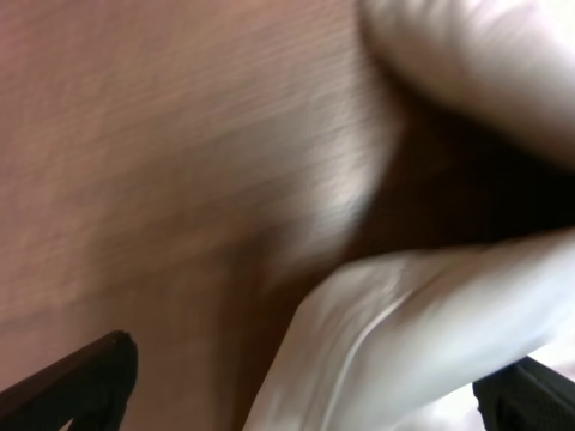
Relative to the camera, the spot at pixel column 498, row 204 sits at a depth of 15.6cm.
In camera coordinates, the spot at pixel column 278, row 190 has a depth of 16.1cm.
